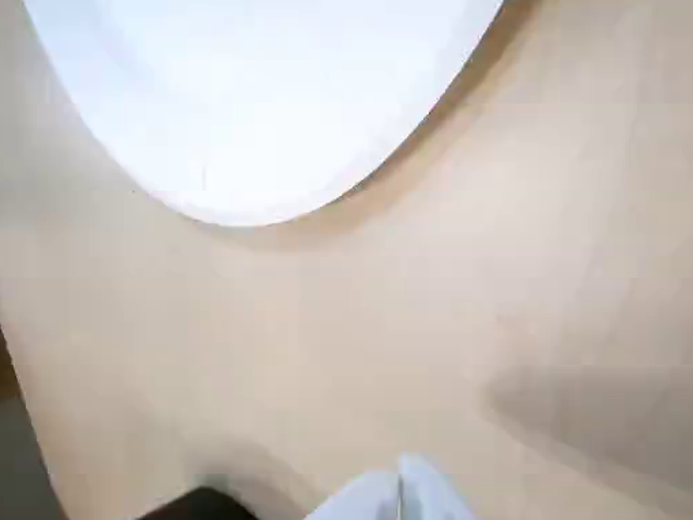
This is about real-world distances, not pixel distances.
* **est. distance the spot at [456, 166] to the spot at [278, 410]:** 9 cm
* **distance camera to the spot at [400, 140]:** 9 cm
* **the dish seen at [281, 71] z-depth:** 10 cm
